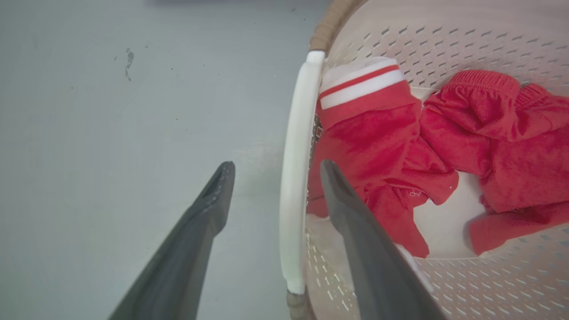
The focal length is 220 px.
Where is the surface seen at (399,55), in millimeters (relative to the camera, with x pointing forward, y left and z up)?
(193, -104, 86)

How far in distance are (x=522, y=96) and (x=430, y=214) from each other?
0.498ft

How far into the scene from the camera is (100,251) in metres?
0.254

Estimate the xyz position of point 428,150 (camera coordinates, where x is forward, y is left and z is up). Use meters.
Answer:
(0.236, -0.159, 0.002)

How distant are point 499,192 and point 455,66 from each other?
143 millimetres

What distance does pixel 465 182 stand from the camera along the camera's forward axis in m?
0.255

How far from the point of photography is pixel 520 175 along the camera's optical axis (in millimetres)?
207

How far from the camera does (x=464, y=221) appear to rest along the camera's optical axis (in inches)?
10.08

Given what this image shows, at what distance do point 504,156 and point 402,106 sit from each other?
0.134 metres

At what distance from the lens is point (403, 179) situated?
233 mm

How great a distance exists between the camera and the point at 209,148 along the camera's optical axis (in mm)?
250

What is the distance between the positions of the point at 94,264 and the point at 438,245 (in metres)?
0.424

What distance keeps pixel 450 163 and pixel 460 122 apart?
0.154ft

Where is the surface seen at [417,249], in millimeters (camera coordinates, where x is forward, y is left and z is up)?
(235, -148, -108)

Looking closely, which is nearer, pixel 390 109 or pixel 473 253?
pixel 390 109

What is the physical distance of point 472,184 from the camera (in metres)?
0.254

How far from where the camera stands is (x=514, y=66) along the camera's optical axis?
0.189 m

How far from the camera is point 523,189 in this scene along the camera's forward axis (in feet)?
0.681

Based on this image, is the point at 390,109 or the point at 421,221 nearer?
the point at 390,109

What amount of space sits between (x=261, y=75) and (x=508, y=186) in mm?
289
